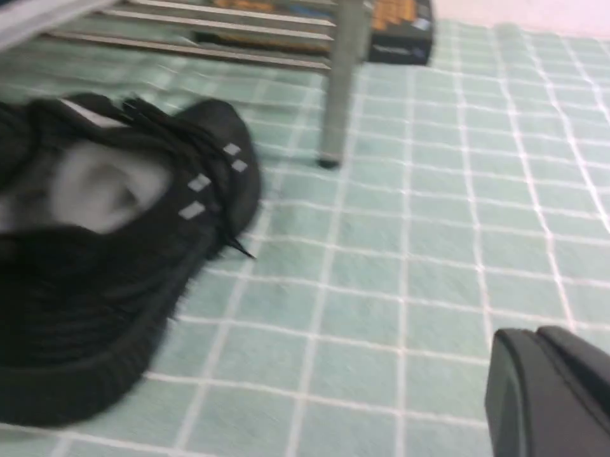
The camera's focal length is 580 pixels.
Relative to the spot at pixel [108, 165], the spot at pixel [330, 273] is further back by 5.9 centimeters.
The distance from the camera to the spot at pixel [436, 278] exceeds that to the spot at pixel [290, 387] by 7.4 centimeters.
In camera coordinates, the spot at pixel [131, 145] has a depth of 27.3 centimeters.
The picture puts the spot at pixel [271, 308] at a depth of 33.3 centimeters.
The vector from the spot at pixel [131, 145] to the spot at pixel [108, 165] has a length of 3.6 centimeters.
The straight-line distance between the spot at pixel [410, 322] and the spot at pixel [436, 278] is 4.5 centimeters.
